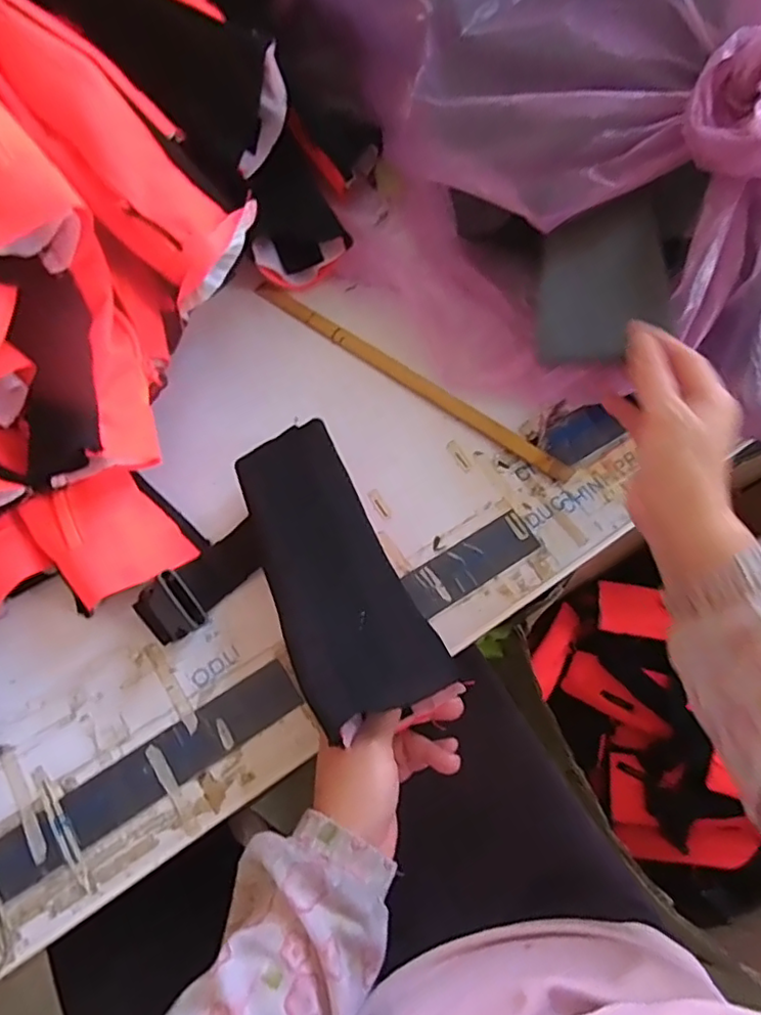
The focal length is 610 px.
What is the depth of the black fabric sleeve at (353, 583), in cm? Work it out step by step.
Edge pixels: (260, 445), (406, 710)
True span ≈ 21.3 cm
Span in pixels = √((406 - 260)² + (710 - 445)²) = 303 px
Depth = focal length · true span / span in pixels = 610 · 21.3 / 303 = 42.9 cm
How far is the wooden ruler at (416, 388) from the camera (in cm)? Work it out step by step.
Edge pixels: (260, 287), (569, 477)
True span ≈ 32.8 cm
Span in pixels = √((569 - 260)² + (477 - 287)²) = 363 px
Depth = focal length · true span / span in pixels = 610 · 32.8 / 363 = 55.1 cm
